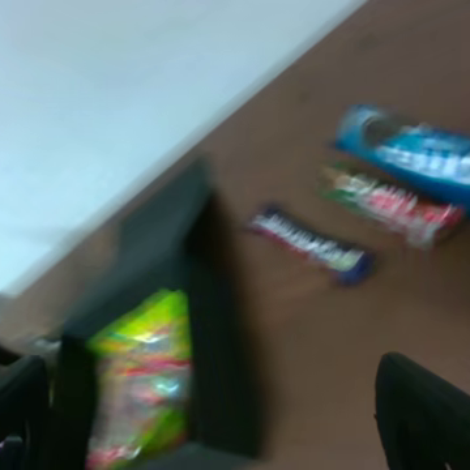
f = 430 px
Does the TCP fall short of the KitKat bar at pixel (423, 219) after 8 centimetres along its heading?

yes

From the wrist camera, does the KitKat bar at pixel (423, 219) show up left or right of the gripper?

right

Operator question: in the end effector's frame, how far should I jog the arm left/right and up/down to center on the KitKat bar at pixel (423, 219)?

right: 15.4 centimetres; down: 4.5 centimetres

